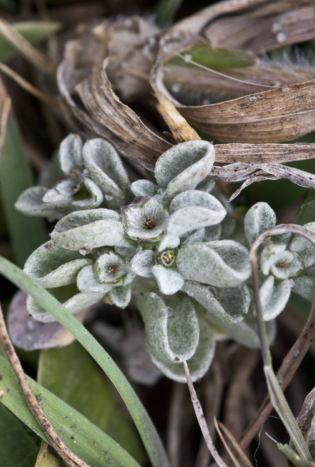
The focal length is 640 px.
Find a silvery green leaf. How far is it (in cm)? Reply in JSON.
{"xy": [89, 230], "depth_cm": 7.2}
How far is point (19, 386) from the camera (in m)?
0.076
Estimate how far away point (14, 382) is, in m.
0.076
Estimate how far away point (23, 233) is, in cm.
10.0
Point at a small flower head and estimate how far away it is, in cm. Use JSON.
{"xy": [145, 219], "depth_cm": 7.7}
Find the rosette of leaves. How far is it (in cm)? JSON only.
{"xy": [152, 253], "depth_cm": 7.7}
